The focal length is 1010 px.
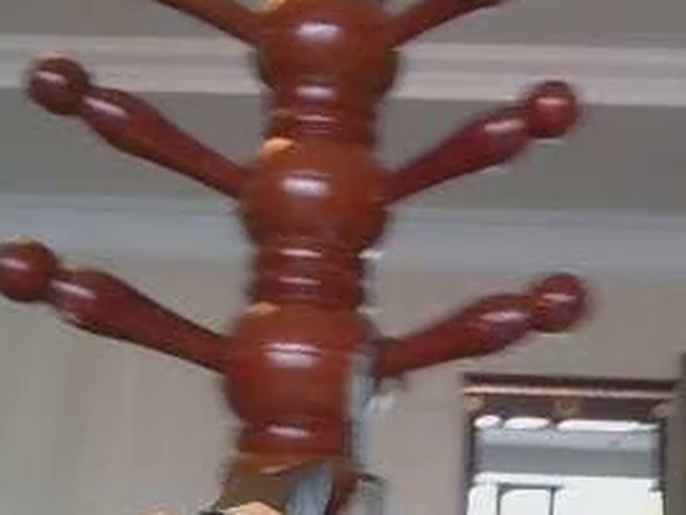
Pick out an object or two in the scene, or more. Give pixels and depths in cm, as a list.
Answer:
- stand (314, 187): 54.7 cm

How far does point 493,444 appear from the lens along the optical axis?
346.0 centimetres

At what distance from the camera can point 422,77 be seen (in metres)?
2.830

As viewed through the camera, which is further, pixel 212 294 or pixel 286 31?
pixel 212 294

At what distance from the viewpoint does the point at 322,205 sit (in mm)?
547

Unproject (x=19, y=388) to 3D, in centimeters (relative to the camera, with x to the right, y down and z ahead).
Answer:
(-116.9, 48.3, 394.3)

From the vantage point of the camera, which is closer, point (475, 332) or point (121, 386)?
point (475, 332)

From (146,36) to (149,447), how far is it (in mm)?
1539

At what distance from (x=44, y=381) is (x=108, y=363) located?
245 millimetres

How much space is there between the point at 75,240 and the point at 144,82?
48.27 inches

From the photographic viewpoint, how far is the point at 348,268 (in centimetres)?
54.7

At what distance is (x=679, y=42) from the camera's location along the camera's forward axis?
102.94 inches

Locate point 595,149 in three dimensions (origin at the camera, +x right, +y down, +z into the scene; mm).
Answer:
(791, -340, 3066)

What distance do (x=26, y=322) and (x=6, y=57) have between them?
119.7cm

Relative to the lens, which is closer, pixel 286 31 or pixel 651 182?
pixel 286 31

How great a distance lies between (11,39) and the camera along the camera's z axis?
3.093 m

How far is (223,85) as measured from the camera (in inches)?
116.75

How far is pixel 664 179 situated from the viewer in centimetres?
323.8
